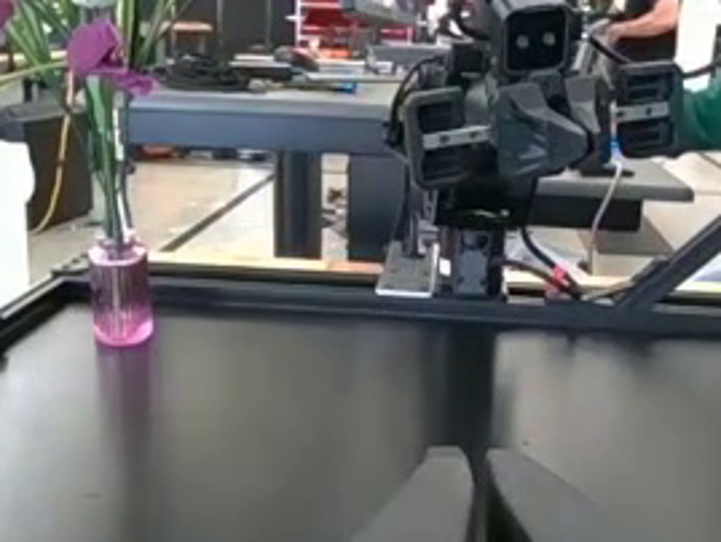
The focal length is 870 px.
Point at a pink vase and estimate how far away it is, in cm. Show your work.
Location: (121, 309)
Edges: (118, 244), (125, 345)
Apparent size = sqrt((125 - 118)^2 + (345 - 244)^2) = 101 px
Actual size ≈ 7.9 cm
Distance from the camera = focal length * actual size / apparent size = 870 * 7.9 / 101 = 68.0 cm
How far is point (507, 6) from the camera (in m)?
0.558
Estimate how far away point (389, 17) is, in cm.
127.8
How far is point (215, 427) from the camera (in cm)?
54.9
